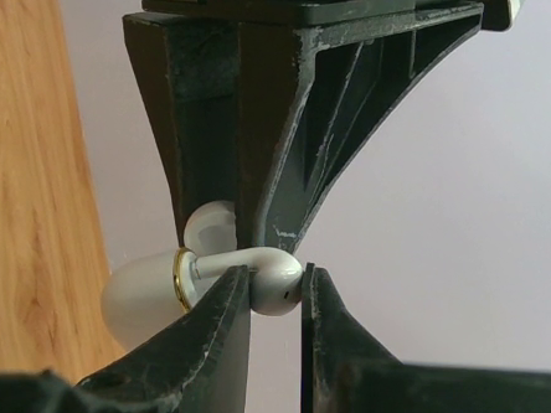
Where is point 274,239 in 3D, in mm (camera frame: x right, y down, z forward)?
(0, 10, 158)

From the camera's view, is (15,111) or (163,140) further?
(15,111)

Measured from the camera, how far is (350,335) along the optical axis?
9.3 cm

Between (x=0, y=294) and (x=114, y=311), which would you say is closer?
(x=114, y=311)

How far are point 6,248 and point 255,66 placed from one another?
38.6 centimetres

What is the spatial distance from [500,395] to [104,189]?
2.098 feet

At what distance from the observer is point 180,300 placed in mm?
143

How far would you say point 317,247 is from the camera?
1.913 ft

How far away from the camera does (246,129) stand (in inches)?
5.43

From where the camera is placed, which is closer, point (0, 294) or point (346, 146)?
point (346, 146)

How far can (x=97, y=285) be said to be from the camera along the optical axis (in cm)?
57.6

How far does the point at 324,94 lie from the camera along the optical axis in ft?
0.482

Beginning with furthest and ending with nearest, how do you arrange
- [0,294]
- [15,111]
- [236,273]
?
1. [15,111]
2. [0,294]
3. [236,273]

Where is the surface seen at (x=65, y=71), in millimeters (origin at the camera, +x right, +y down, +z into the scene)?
(-251, -162, 644)

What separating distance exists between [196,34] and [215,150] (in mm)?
35

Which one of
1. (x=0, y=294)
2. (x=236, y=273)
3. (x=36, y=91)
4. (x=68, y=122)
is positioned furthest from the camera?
(x=68, y=122)

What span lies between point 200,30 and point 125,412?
5.06 inches

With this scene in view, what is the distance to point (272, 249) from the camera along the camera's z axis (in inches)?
5.67

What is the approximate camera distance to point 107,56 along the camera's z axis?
2.168 ft

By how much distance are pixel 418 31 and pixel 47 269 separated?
0.427 m

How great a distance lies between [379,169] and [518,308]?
0.675 ft

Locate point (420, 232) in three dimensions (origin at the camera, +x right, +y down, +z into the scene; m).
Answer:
(0.156, 0.028, 0.570)

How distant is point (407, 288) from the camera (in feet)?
1.847
